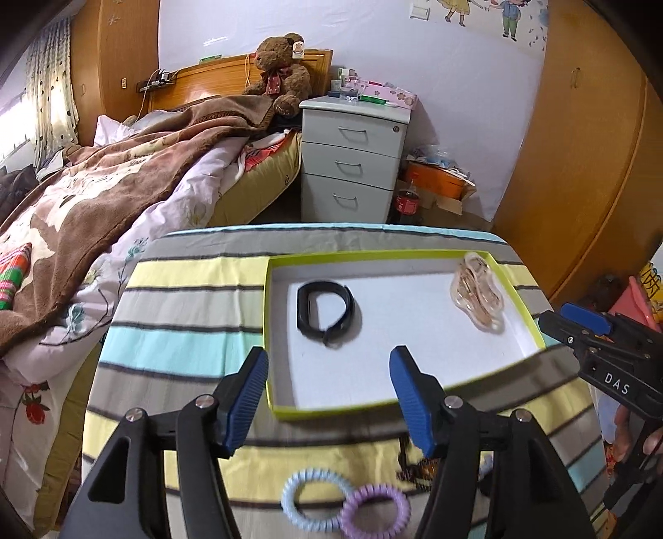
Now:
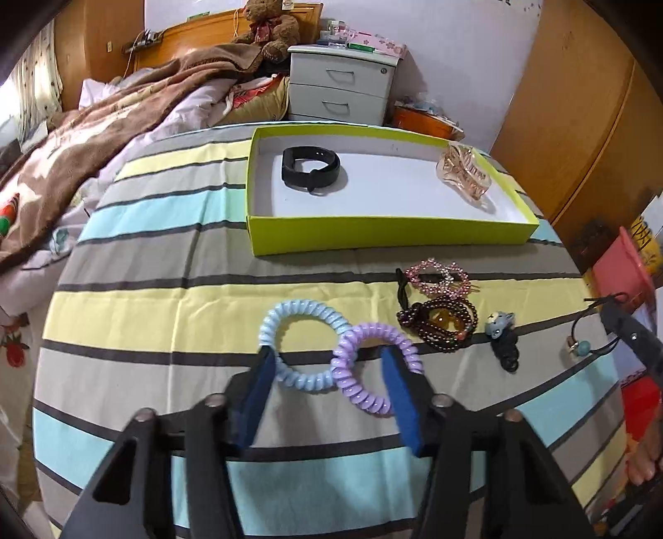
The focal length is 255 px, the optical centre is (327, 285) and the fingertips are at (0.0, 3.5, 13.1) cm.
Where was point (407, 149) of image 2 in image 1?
[423, 266]
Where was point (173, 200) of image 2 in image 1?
[192, 338]
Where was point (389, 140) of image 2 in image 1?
[405, 260]
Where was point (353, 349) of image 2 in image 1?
[357, 504]
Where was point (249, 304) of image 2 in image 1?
[276, 465]
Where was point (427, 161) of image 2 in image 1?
[441, 275]
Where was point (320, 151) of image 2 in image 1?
[334, 288]
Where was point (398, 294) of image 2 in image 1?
[399, 455]
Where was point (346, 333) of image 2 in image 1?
[352, 493]
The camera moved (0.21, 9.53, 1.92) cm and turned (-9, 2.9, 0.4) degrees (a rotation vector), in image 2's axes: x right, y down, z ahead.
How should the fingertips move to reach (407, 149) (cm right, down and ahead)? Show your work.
In image 1: (423, 266)
Lens distortion: too large to triangulate
Depth by eye ≈ 26.5 cm
Right of the camera ≈ 9.6 cm
Down from the camera ≈ -16.3 cm
From the fingertips = (right, down, depth) - fingertips = (9.6, -16.3, 26.5) - (0.0, 3.5, 13.1) = (9.6, -19.8, 13.4) cm
Between the fingers? no
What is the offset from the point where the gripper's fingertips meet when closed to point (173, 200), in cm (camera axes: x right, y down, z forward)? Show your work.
In image 1: (192, 338)
Lens distortion: too large to triangulate
Depth by eye ≈ 19.2 cm
Right of the camera ≈ -14.0 cm
Down from the camera ≈ -7.7 cm
From the fingertips = (right, down, depth) - fingertips = (-14.0, -7.7, 19.2) - (0.0, 3.5, 13.1) = (-14.0, -11.2, 6.1) cm
Between the fingers? no
